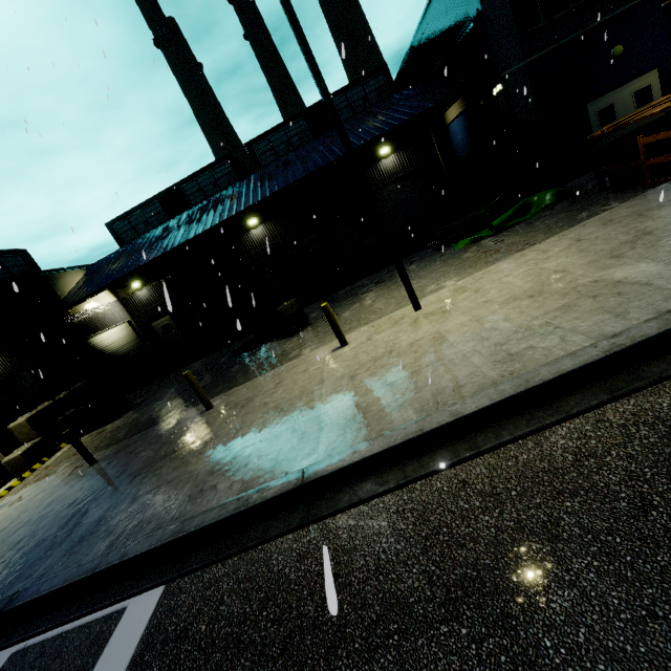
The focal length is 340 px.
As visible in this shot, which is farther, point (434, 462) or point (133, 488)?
point (133, 488)

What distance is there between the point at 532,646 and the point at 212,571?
3477 mm

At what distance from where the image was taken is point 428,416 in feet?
14.3

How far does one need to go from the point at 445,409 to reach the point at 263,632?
3.01 metres

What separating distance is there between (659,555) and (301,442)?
4.07 metres

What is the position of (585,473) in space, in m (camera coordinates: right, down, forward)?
(2.27, 1.25, 3.04)

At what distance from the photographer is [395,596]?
286 cm

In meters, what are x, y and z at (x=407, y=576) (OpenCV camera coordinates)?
(0.63, 2.13, 2.96)

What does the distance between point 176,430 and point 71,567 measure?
3.82m

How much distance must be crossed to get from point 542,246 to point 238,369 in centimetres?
1010

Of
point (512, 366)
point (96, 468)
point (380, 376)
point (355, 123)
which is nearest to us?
point (512, 366)

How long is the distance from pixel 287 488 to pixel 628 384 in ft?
13.5

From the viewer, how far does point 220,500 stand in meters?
4.89

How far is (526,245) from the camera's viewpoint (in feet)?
31.0

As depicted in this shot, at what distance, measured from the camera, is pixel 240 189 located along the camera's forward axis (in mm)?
19703

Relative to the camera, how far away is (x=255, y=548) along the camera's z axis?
4102mm

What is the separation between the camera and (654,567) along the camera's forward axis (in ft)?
7.40

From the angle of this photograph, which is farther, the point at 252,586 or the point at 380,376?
the point at 380,376

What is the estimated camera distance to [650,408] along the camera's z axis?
3.32 m

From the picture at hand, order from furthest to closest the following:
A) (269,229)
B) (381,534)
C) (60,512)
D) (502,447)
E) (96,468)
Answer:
(269,229)
(96,468)
(60,512)
(502,447)
(381,534)

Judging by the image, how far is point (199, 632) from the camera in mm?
3422

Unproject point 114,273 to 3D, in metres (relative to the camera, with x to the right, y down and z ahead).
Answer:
(-11.97, -3.38, 18.20)

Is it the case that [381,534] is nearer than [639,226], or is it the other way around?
[381,534]
